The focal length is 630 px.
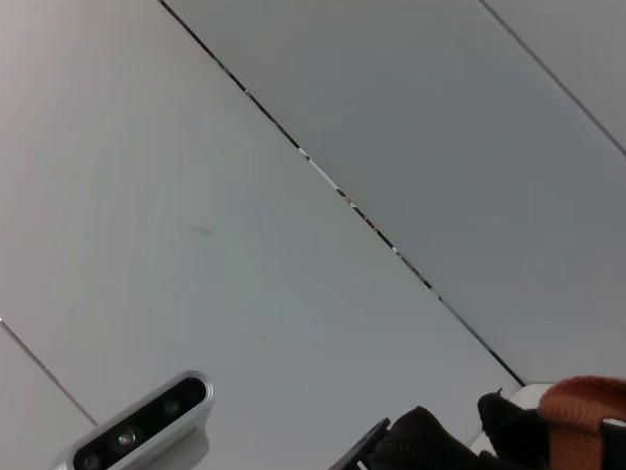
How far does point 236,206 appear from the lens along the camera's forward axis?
2.690 ft

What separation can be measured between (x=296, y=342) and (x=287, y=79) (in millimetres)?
325

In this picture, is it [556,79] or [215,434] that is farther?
[215,434]

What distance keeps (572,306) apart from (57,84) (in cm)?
65.7

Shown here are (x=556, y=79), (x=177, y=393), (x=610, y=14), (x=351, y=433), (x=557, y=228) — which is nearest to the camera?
(x=177, y=393)

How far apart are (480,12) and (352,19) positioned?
15.2 cm

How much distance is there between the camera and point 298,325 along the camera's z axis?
2.650 ft

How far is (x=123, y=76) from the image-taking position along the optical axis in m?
0.821

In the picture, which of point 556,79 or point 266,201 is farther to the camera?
point 266,201

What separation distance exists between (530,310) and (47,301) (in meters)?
0.556

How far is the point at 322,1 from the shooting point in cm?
63.2

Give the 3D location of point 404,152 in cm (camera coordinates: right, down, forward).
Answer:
(10.0, -9.0, 69.8)

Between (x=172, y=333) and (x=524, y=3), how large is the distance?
0.531 metres

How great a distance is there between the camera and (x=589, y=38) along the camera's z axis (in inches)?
17.52

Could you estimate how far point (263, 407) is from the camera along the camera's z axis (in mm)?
780

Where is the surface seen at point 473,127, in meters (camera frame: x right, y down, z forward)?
(0.149, -0.100, 0.593)

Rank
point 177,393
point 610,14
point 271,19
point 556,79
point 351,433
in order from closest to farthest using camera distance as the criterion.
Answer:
point 177,393 → point 610,14 → point 556,79 → point 271,19 → point 351,433

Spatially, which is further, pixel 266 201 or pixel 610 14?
pixel 266 201

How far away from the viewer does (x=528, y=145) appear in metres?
0.559

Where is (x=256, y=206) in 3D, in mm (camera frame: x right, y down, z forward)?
(-74, -37, 826)

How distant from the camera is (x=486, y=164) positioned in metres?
0.616

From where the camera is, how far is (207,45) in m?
0.851

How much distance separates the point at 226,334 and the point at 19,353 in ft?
0.766
